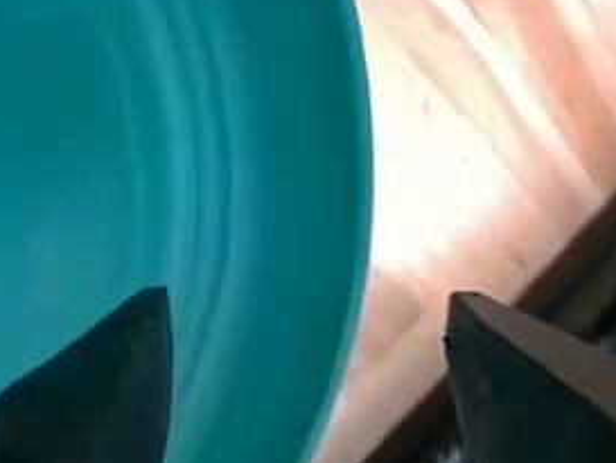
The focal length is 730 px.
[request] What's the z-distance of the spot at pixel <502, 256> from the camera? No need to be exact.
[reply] I'd say 8 in.
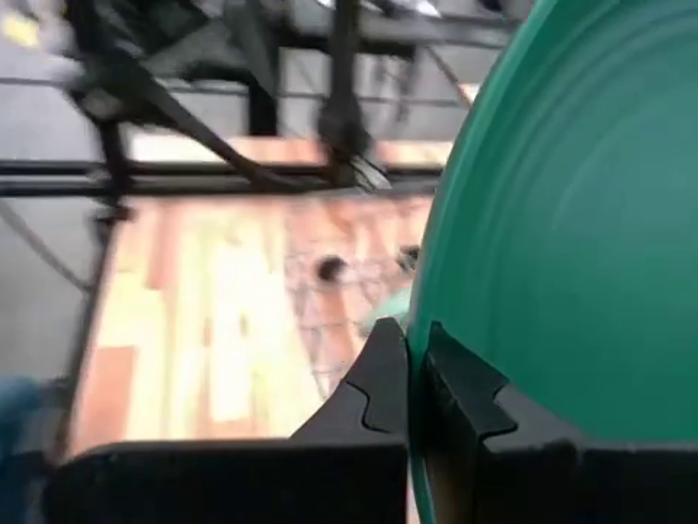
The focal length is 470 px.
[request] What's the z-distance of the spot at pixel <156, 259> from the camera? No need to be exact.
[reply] I'd say 28 in.
